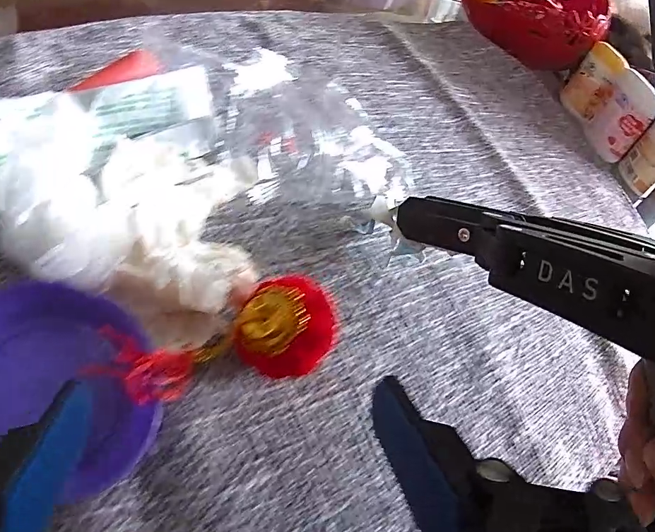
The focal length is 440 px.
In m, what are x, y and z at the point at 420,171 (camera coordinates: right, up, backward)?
(0.058, 0.056, -0.256)

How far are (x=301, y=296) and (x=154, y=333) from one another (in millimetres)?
52

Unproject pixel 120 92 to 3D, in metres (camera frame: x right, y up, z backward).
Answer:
(-0.086, 0.076, -0.162)

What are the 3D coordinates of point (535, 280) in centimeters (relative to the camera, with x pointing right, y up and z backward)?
(5.6, -0.3, -10.7)

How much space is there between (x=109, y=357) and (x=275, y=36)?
0.860 ft

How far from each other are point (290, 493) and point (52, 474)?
0.086 m

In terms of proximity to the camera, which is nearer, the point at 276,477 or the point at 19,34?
the point at 276,477

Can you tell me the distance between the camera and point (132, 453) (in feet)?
0.374

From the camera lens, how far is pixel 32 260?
111 mm

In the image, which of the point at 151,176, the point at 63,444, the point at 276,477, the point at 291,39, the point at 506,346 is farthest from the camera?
the point at 291,39

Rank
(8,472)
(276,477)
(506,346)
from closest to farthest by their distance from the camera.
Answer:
1. (8,472)
2. (276,477)
3. (506,346)

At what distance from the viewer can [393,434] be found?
0.099 m

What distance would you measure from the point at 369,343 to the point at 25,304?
0.135 meters

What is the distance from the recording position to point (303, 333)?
0.461 ft

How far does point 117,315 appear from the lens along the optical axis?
133 millimetres

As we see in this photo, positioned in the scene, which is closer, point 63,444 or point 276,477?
point 63,444

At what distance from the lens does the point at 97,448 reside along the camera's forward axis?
0.384 ft

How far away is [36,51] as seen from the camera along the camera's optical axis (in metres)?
0.208

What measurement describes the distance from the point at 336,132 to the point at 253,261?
9.1cm

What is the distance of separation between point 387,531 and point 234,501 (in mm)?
59

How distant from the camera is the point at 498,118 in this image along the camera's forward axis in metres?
0.341

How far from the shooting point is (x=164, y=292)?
0.448 feet

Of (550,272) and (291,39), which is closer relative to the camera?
(550,272)
